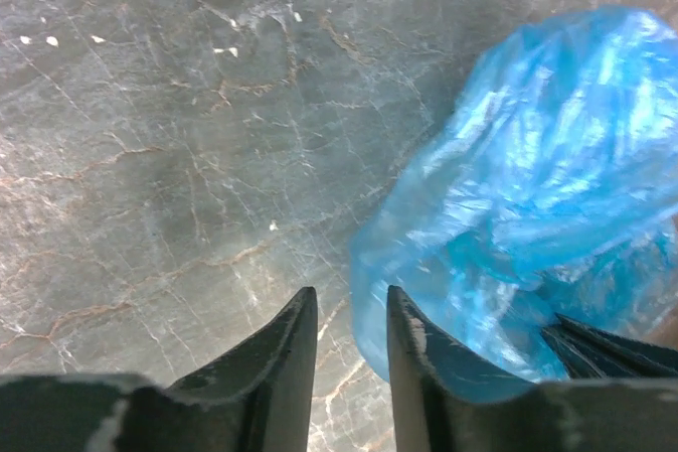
the trash bag at (519,232) side relative to gripper (left/right): right
the trash bag at (519,232) depth (from camera): 194 mm
